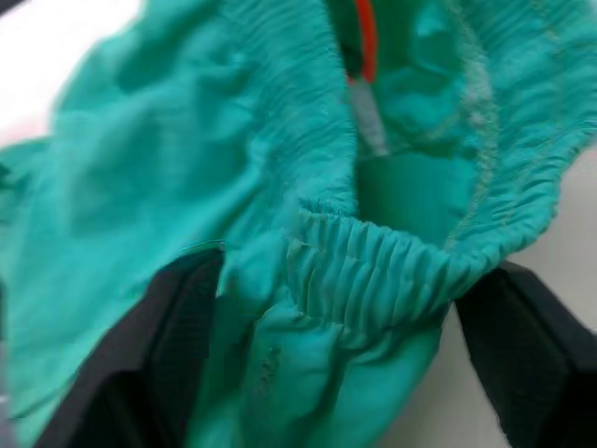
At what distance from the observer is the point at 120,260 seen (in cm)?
10.8

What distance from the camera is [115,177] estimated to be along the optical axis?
0.358ft

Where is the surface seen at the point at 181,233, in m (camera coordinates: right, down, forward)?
(-0.033, 0.003, 0.107)

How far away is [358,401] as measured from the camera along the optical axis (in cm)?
8.1

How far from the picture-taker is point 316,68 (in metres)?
0.099

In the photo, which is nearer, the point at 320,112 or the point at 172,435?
the point at 172,435

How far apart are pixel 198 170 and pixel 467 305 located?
0.260ft

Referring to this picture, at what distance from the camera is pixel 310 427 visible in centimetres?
8.4

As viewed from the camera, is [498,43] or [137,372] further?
[498,43]

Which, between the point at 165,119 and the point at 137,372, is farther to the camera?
the point at 165,119

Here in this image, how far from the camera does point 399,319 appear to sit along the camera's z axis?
74 mm

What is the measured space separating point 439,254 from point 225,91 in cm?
7.7

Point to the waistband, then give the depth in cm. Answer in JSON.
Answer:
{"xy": [372, 261], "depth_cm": 7.2}

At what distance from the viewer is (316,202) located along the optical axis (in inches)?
3.32

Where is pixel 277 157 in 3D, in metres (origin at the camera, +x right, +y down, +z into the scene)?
(-0.005, -0.019, 0.102)

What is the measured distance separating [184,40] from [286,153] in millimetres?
51

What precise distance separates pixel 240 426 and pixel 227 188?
6.3 cm

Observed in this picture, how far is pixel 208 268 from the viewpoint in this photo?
85mm
